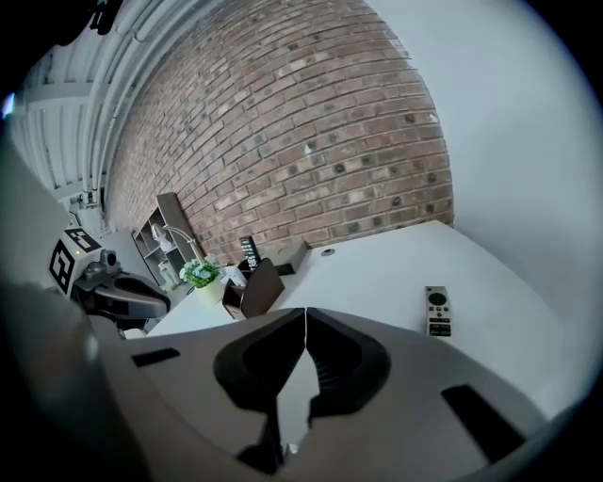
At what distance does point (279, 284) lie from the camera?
421mm

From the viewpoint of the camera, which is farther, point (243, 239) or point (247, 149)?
point (247, 149)

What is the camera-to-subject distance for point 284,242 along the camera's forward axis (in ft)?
2.208

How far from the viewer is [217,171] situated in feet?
1.962

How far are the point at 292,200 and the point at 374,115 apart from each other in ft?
1.493

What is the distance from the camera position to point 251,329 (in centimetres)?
6.4

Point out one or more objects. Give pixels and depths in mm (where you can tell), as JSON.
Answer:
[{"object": "plant", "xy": [201, 274], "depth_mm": 424}, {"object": "remote", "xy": [437, 312]}]

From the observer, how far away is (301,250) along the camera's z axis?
0.591m

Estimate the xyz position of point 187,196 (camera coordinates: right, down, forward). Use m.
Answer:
(-0.705, -0.267, 0.701)

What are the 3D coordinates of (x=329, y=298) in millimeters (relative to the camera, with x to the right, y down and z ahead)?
(62, 146, 337)

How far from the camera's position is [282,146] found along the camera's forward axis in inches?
19.59

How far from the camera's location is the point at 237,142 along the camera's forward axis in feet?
1.713

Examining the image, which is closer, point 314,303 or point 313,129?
point 314,303

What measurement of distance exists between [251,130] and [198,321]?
2.556 ft

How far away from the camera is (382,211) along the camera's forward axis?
514mm

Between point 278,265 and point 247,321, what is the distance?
1.411 ft

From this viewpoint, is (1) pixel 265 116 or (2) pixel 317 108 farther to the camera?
(1) pixel 265 116

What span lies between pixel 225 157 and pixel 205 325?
2.287 ft
